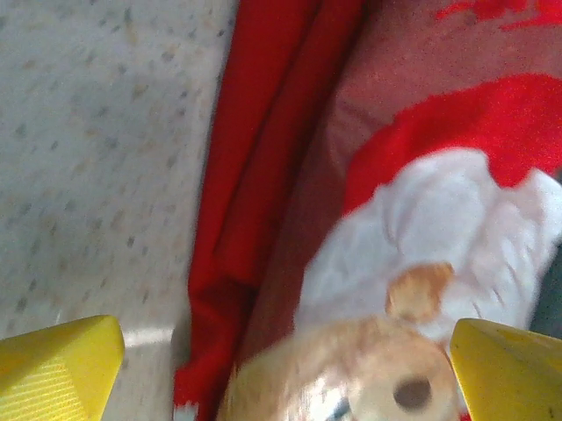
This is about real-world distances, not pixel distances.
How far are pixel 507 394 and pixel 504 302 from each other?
0.071 metres

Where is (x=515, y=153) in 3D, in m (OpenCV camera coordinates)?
(0.076, -0.018, 0.110)

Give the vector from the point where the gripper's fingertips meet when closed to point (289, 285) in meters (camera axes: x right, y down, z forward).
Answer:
(0.001, -0.011, 0.010)

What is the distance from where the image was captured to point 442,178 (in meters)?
0.106

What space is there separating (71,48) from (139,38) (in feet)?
0.058

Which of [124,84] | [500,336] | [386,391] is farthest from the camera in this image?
[386,391]

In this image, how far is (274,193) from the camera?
0.112 m

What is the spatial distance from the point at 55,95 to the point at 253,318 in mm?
88

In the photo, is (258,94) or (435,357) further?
(435,357)

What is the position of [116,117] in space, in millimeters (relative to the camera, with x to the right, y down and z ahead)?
(-48, -27, 99)

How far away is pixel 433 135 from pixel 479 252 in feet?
0.159

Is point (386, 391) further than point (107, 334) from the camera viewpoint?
Yes

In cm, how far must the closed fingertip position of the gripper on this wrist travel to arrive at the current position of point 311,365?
2.0

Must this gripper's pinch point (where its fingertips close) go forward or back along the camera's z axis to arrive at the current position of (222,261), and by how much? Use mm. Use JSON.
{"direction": "forward", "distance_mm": 22}

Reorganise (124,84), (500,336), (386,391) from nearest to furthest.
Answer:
(500,336) → (124,84) → (386,391)

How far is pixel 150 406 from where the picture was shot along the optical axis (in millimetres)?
126

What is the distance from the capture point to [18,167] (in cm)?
9.3

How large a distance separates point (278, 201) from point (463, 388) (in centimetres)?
7.4

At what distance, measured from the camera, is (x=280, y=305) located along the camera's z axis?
105 mm

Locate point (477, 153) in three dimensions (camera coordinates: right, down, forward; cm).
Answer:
(6.2, -1.8, 10.7)

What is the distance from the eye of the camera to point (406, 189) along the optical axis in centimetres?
10.2

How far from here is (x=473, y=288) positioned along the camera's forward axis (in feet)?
0.404

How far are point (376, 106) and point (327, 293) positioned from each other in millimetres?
56

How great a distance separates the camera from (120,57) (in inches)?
3.76

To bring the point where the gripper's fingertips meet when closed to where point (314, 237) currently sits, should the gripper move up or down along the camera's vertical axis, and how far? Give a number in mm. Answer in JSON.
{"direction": "up", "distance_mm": 26}

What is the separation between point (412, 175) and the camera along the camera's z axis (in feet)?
0.334

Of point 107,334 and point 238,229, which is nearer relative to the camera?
point 107,334
